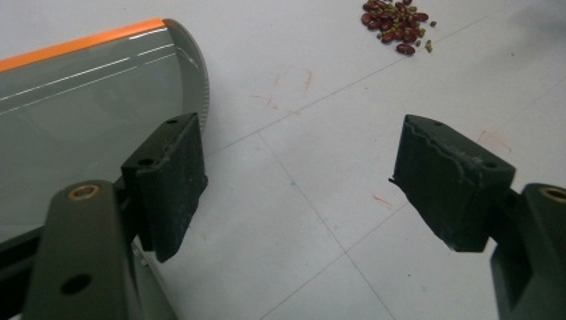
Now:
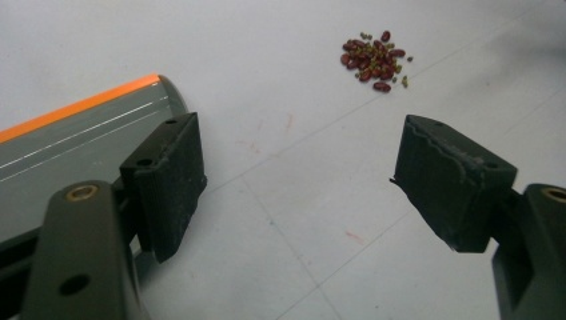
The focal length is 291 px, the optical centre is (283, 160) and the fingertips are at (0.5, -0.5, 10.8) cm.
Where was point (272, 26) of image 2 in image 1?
out of view
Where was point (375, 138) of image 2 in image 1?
[400, 100]
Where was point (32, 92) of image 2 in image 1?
[13, 27]
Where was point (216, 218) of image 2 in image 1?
[231, 176]
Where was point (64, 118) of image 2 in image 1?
[55, 57]
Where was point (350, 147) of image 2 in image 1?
[374, 108]
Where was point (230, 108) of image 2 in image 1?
[243, 60]
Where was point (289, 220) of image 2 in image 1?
[311, 181]
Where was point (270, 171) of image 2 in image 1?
[289, 129]
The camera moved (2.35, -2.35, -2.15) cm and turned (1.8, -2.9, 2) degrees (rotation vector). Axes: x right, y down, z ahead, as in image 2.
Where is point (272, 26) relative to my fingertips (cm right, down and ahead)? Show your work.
Match in image 1: out of view, so can't triangulate
Depth by eye: about 29.6 cm
Right of the camera: about -1.0 cm
Down from the camera: about -13.8 cm
From the fingertips = (right, down, depth) - fingertips = (-1.0, -13.8, 29.6) - (0.5, -0.5, 10.8) = (-1.5, -13.3, 18.8) cm
Between the fingers? no
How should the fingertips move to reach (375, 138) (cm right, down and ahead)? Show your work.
Match in image 1: (400, 100)
Lens distortion: small
With the camera's turn undone = (400, 100) rotated by (-1.8, 2.9, -2) degrees = (415, 104)
Shift in x = 415 - 375 = 40 px
Pixels from centre = 415 - 283 = 132 px
Depth = (focal length * move right - pixels from centre * move ahead) / shift = (291 * 2.35 - 132 * (-2.15)) / 40 = (683.85 - (-283.8)) / 40 = 967.65 / 40 = 24.2 cm
Right of the camera = (x - centre x) * depth / focal length = (375 - 283) * 24.2 / 291 = 7.7 cm
Down from the camera = (y - centre y) * depth / focal length = (138 - 160) * 24.2 / 291 = -1.8 cm
From the fingertips = (right, down, depth) - fingertips = (7.7, -1.8, 24.2) - (0.5, -0.5, 10.8) = (7.2, -1.3, 13.4) cm
Between the fingers? no
